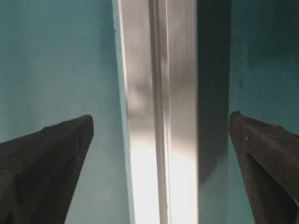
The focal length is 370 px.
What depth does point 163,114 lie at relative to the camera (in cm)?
16.3

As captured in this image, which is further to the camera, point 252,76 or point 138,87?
point 252,76

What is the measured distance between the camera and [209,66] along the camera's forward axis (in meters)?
0.199

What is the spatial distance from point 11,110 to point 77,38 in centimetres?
5.8

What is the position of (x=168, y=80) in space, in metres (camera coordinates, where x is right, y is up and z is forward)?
(0.008, 0.013, 0.154)

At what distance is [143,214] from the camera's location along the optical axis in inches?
7.02

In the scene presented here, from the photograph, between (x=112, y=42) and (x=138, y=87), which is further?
(x=112, y=42)

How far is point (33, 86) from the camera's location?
8.10 inches

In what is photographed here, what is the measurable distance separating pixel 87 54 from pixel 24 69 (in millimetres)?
36

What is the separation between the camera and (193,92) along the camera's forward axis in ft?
0.507

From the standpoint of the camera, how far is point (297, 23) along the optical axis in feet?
0.623

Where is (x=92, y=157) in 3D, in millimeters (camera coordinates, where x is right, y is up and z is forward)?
(-34, -27, 219)

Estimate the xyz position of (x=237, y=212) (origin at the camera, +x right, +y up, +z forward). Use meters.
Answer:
(0.055, -0.063, 0.229)

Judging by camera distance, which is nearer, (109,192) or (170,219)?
(170,219)

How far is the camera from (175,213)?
176 mm

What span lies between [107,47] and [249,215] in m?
0.135

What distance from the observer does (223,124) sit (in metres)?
0.209

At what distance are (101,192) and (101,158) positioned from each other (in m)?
0.023

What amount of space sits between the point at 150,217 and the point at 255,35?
0.353 feet

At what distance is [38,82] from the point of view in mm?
205
